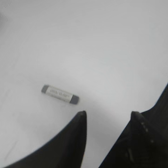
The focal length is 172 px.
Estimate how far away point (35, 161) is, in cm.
6.4
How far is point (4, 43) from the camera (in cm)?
31.5
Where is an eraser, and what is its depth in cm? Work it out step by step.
Location: (60, 94)
Edges: (42, 87), (79, 101)
Span in the image = sqrt((79 - 42)^2 + (101 - 87)^2) = 40 px
Real span ≈ 6.6 cm
Depth = focal length * real span / span in the image = 172 * 6.6 / 40 = 28.4 cm
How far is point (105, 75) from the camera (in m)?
0.33
